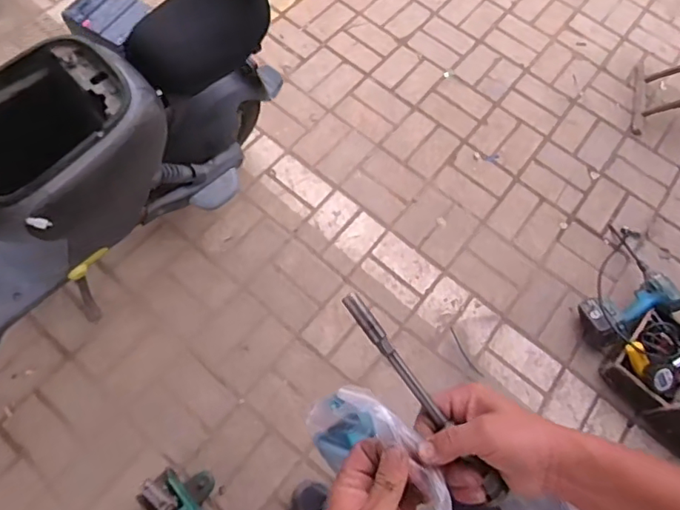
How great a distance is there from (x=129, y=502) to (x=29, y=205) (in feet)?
2.422

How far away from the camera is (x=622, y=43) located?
68.90 inches

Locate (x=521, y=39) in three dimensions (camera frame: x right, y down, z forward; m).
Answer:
(0.636, -0.757, 1.758)

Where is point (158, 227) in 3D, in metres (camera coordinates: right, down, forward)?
(-0.485, -0.081, 1.441)

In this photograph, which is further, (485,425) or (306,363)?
(306,363)

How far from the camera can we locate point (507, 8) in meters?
1.792

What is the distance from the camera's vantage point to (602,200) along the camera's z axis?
1.562 meters

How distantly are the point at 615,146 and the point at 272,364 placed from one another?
121.3cm

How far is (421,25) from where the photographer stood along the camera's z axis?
177.8 centimetres

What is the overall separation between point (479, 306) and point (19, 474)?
116.3cm

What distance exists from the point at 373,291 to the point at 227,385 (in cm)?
43.7

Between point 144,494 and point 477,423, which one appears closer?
point 477,423

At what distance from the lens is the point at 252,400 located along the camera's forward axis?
1.363 meters

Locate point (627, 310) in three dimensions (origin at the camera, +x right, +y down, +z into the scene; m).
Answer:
(0.720, 0.132, 1.338)

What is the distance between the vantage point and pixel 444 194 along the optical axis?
1.573 meters

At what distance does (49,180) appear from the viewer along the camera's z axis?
0.872m

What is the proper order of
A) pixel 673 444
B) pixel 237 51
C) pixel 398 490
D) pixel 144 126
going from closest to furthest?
pixel 398 490, pixel 144 126, pixel 237 51, pixel 673 444

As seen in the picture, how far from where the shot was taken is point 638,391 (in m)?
1.386

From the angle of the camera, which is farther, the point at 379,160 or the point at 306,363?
the point at 379,160

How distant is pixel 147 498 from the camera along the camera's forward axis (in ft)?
3.765

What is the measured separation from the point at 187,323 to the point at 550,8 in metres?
1.629

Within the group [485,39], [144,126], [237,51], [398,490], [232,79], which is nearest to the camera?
[398,490]

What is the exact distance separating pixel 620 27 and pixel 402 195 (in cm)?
104.0
